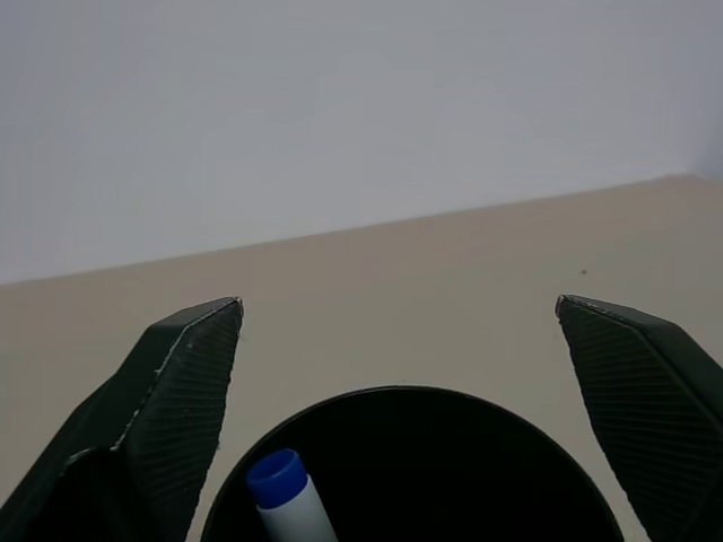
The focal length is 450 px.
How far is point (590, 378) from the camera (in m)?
0.089
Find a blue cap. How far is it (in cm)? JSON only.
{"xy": [277, 479], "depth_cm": 13.7}
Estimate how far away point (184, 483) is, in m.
0.071
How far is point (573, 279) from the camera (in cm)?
43.6
